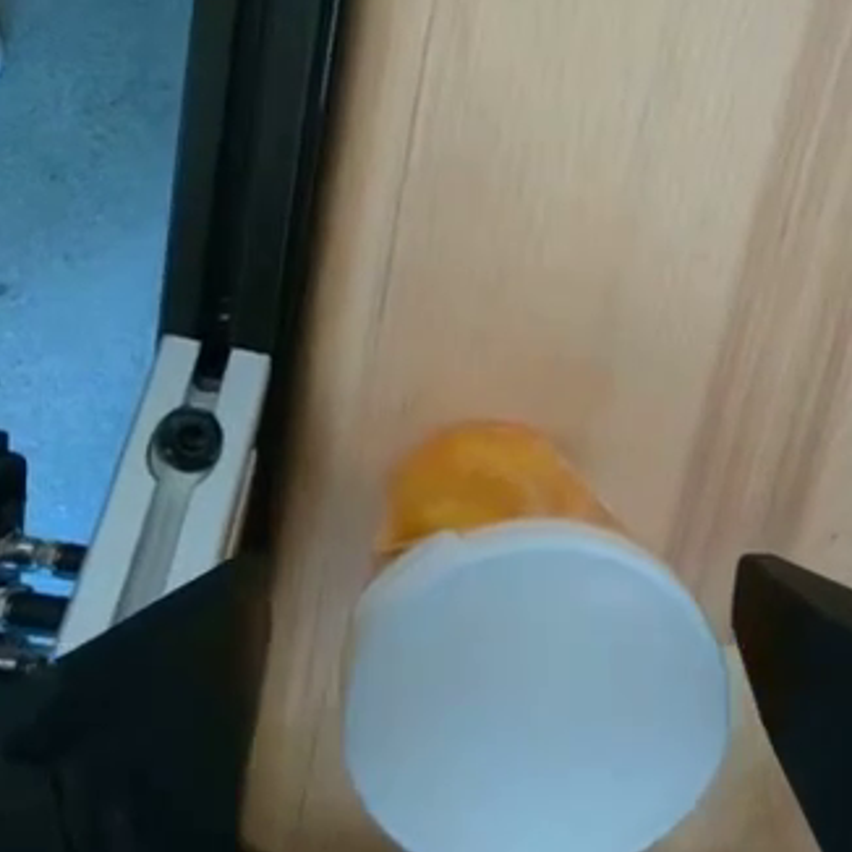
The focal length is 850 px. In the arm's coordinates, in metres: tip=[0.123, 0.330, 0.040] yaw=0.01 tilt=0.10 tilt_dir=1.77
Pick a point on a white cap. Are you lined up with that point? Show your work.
White cap: pixel (539, 678)
Where the gripper would land: (524, 584)
Gap right in the image ≈ 0.000 m
Gap up in the image ≈ -0.003 m
Image right, in the arm's axes = (cos(yaw), sin(yaw)) = (cos(0.01), sin(0.01)) = (1.000, 0.010)
Image up, in the arm's axes = (-sin(yaw), cos(yaw)) = (-0.010, 1.000)
Move = gap right · image right + gap up · image up = 0.000 · (1.000, 0.010) + (-0.003) · (-0.010, 1.000) = (0.000, -0.003) m
Target = tip + move = (0.123, 0.330) + (0.000, -0.003) = (0.123, 0.327) m
Distance to move = √(0.000² + (-0.003)²) = 0.003 m
Lined up (within 0.02 m)? 0.003 < 0.02, so yes
